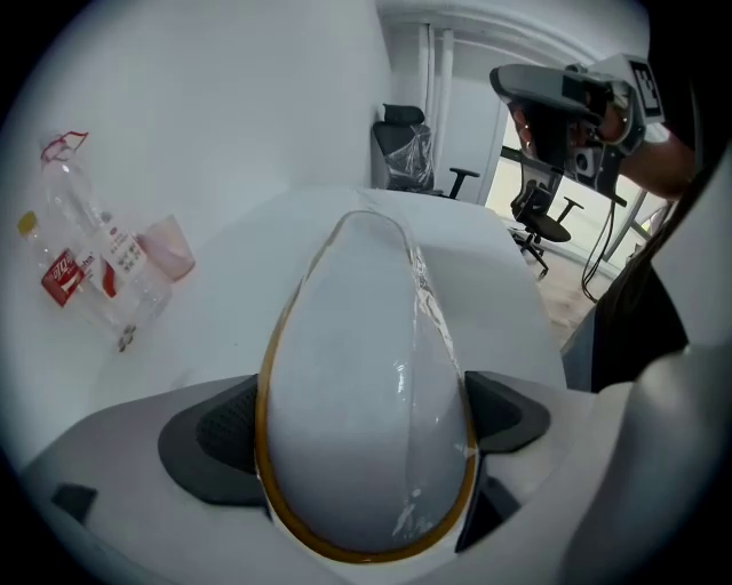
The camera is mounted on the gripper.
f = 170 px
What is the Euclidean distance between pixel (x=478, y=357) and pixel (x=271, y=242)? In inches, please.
12.8 in
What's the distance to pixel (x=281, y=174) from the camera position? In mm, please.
430 mm
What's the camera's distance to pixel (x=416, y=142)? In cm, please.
110.0 cm
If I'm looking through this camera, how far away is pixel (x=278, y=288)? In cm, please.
19.5 cm
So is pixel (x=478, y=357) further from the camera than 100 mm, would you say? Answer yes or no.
Yes
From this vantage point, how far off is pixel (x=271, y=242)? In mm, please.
264 mm
